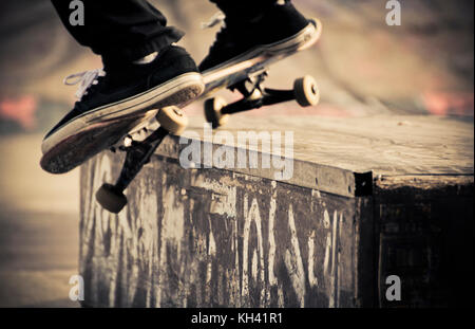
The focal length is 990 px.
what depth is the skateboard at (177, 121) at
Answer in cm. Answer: 163.3 cm.
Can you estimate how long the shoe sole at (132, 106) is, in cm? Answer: 26.7 cm.
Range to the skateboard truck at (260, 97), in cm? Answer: 182.9 cm.
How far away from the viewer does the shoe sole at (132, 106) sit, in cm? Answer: 153.4 cm.
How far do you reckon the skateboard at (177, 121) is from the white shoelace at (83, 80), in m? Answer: 0.167 m.
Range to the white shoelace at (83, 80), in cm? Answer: 161.6 cm.
